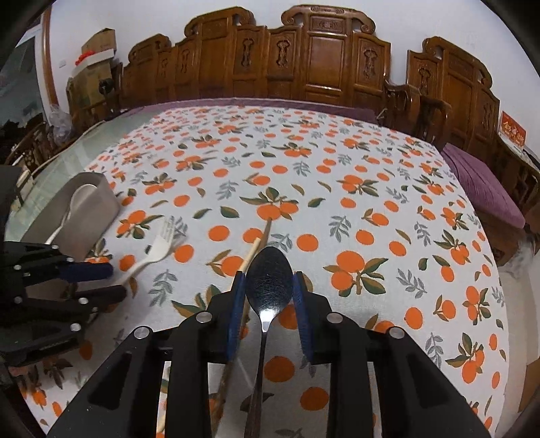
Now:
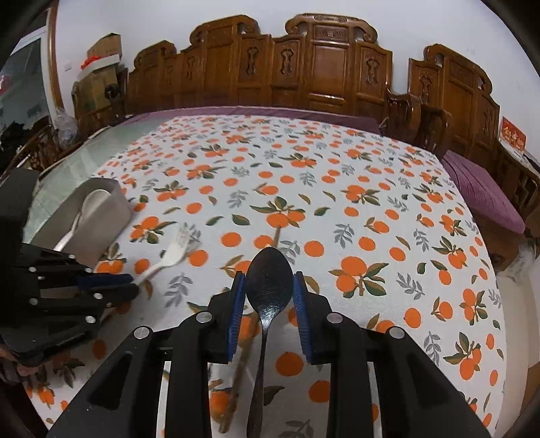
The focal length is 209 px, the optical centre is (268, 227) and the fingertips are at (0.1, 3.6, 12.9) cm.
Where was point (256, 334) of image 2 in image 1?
[244, 334]
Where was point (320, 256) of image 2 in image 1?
[314, 250]
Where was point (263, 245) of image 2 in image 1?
[252, 239]
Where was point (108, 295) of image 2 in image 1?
[94, 299]
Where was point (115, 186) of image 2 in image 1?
[101, 180]
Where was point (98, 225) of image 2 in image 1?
[85, 221]
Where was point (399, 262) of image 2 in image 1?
[400, 257]
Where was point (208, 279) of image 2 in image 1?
[194, 276]
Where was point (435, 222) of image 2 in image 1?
[437, 215]
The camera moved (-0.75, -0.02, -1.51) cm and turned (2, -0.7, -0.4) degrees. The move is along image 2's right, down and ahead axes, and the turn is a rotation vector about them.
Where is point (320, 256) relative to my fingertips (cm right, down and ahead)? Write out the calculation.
Match in image 1: (314, 250)
Lens distortion: small
With the camera's turn undone = (314, 250) rotated by (-2, 0.7, 0.4) degrees = (317, 258)
Parallax in x = 317 - 320 = -3 px, too small to triangulate
Estimated depth ~ 20.3 cm
Right of the camera ~ 5.2 cm
Down from the camera ~ 2.9 cm
From the fingertips = (right, down, depth) - fingertips = (5.2, 2.9, 20.3) - (0.1, 3.6, 12.9) = (5.1, -0.7, 7.4) cm
Would closing now pinch that exact spot? no
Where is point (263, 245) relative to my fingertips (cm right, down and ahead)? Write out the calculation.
Match in image 1: (252, 239)
Lens distortion: small
With the camera's turn undone = (252, 239) rotated by (-2, 0.7, 0.4) degrees = (254, 246)
Parallax in x = 254 - 263 = -9 px, too small to triangulate
Estimated depth ~ 21.5 cm
Right of the camera = (x - centre x) * depth / focal length = (263 - 268) * 21.5 / 209 = -0.5 cm
Down from the camera = (y - centre y) * depth / focal length = (245 - 227) * 21.5 / 209 = 1.9 cm
From the fingertips = (right, down, depth) - fingertips = (-0.5, 1.9, 21.5) - (0.1, 3.6, 12.9) = (-0.6, -1.7, 8.6) cm
Would closing now pinch that exact spot? no
